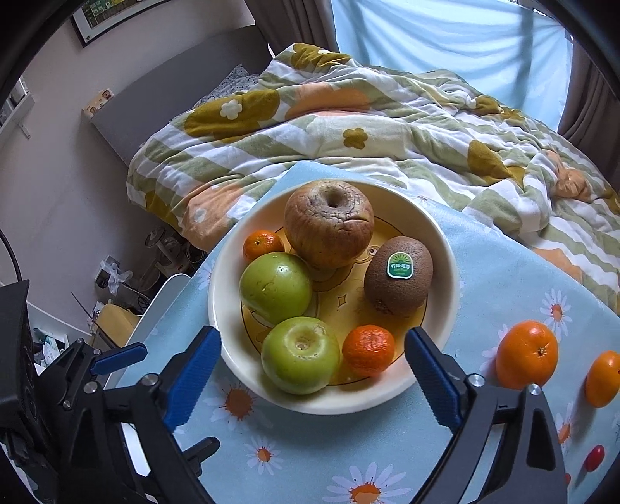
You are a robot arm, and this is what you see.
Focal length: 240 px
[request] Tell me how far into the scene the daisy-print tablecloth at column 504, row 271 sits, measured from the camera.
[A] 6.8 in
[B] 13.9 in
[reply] A
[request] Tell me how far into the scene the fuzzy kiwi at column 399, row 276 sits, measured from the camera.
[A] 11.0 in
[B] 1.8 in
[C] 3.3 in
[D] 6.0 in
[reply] D
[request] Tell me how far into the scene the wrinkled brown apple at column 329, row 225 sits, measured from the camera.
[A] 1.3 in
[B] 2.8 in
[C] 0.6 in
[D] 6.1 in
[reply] D
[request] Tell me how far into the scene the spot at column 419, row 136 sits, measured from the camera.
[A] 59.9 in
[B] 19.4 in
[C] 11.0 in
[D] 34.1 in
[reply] B
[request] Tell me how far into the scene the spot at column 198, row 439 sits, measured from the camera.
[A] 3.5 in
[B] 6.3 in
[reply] B
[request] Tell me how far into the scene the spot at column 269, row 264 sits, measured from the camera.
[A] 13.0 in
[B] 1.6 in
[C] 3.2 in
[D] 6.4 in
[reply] D
